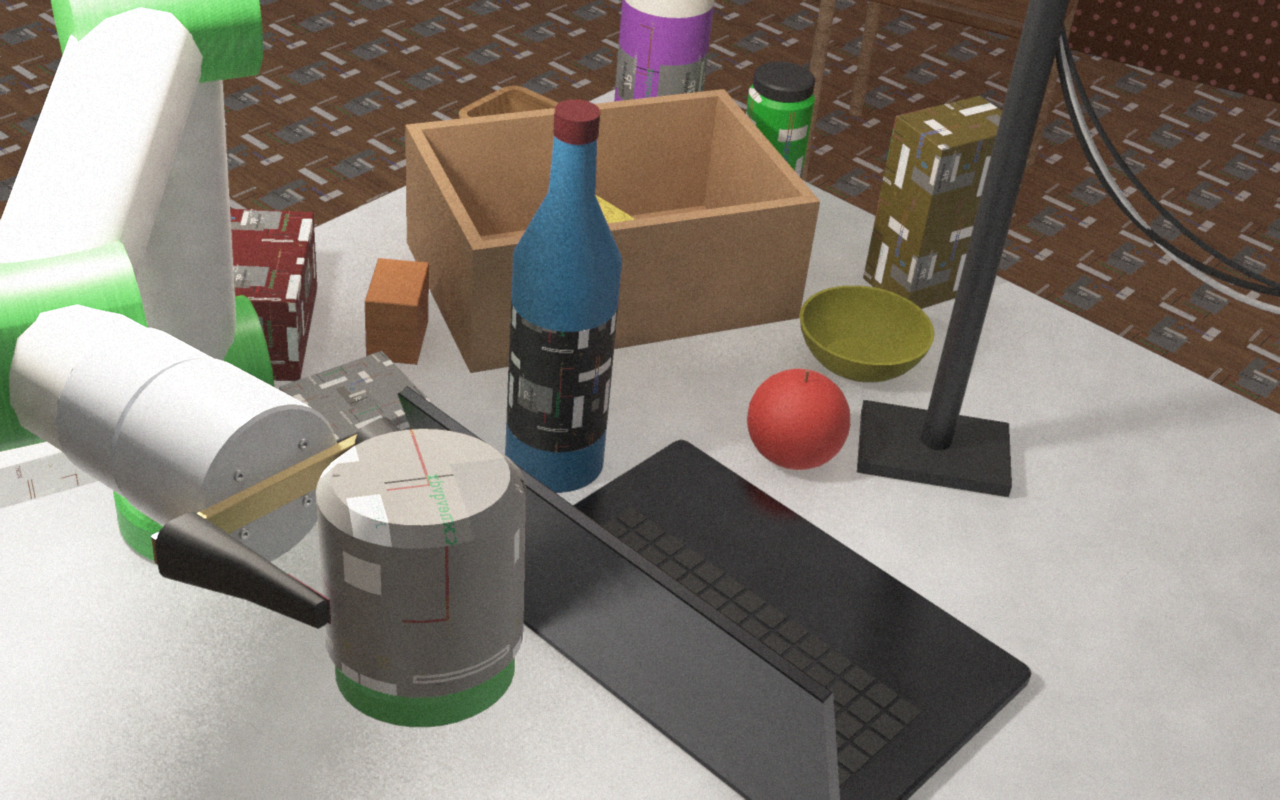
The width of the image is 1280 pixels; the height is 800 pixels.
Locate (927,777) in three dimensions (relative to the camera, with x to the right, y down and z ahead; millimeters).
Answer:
(182, 238, 1014)

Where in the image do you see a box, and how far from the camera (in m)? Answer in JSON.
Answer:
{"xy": [397, 309], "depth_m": 1.278}

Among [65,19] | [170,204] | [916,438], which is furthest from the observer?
[916,438]

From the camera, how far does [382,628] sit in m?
0.595

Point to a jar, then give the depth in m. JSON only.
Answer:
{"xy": [423, 575], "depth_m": 0.582}

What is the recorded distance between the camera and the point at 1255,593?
1.182 metres

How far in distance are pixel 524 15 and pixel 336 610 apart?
3235 millimetres

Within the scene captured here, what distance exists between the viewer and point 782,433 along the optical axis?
1.204 m

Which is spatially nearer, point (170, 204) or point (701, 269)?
point (170, 204)

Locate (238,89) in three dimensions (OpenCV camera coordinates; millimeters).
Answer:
(-827, -640, 3309)

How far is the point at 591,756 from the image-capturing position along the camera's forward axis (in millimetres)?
1014

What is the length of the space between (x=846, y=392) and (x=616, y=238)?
0.232 metres

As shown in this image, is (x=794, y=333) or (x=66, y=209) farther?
(x=794, y=333)

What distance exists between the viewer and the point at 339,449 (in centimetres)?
69.5

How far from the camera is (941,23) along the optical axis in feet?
12.618

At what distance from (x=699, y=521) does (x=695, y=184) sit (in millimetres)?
452

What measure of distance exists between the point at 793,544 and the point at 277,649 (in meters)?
0.371

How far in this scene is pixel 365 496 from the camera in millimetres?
592

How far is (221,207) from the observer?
3.173 ft
